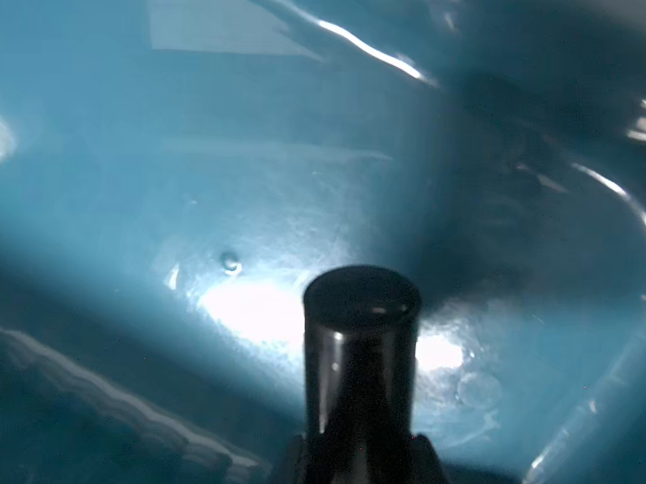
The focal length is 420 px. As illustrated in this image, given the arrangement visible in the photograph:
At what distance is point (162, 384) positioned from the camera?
148 mm

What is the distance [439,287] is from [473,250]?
0.042ft

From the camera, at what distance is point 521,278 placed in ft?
0.33

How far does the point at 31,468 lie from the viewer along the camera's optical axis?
136 mm

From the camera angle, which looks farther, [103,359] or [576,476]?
[103,359]

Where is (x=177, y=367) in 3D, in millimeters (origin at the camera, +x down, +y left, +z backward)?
(37, 46, -143)

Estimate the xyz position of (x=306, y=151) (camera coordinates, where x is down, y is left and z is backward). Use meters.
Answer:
(-0.021, 0.003, -0.102)

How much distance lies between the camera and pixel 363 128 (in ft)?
0.32

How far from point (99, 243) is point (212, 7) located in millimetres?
74

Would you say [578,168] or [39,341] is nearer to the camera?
[578,168]

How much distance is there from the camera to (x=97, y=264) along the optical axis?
0.444 feet

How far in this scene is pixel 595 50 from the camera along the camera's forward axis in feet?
0.26

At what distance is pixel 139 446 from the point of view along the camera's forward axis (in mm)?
147

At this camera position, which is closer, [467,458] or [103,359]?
[467,458]

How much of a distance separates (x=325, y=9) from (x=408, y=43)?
1.9 cm

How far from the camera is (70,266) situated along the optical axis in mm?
139

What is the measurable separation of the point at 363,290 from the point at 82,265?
0.10 m
